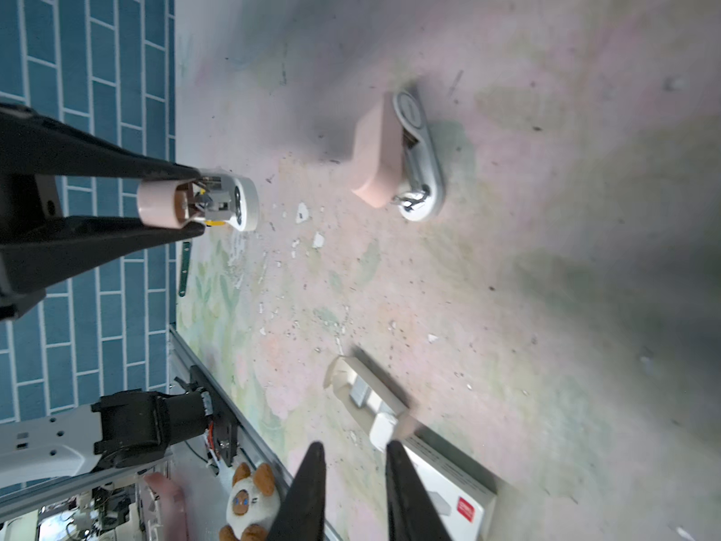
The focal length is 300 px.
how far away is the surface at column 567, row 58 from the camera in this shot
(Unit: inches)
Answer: Somewhere near 5.2 in.
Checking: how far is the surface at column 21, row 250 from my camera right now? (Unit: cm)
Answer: 10.3 cm, roughly.
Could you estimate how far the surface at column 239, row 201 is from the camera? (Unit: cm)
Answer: Maybe 14.1 cm.
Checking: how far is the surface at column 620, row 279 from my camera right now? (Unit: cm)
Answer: Somewhere near 12.1 cm.
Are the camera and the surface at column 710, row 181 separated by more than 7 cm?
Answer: Yes.
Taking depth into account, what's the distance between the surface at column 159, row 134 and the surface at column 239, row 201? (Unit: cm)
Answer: I get 66.0 cm.
